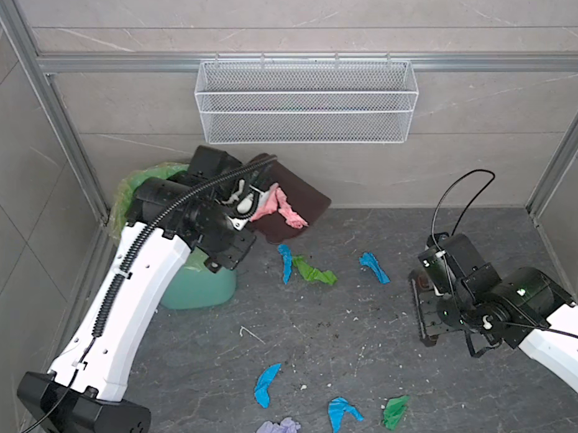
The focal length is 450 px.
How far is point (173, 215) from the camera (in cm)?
48.7
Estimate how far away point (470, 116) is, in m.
1.050
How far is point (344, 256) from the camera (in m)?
1.136
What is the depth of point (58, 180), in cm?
107.5
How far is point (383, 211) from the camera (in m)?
1.240
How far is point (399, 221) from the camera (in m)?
1.212
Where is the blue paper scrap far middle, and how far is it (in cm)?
(368, 259), 110.7 cm
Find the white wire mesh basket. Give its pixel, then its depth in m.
(237, 102), 0.913 m
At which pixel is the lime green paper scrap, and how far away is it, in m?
(324, 276), 1.069 m
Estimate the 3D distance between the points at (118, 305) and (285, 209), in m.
0.388
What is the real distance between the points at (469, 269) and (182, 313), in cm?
67.5
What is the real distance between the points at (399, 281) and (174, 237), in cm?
71.6
